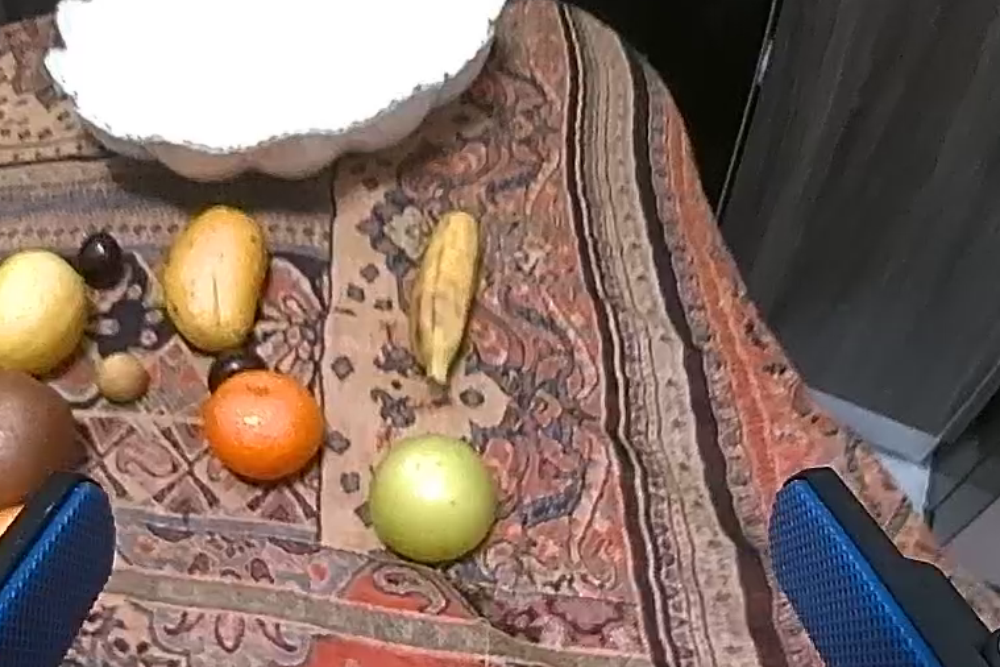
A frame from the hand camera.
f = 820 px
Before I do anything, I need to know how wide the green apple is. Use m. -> roughly 0.047m
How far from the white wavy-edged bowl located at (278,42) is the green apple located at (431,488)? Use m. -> Best guess: 0.366m.
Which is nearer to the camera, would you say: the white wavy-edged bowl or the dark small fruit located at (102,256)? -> It's the dark small fruit.
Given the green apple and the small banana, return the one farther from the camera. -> My answer is the small banana.
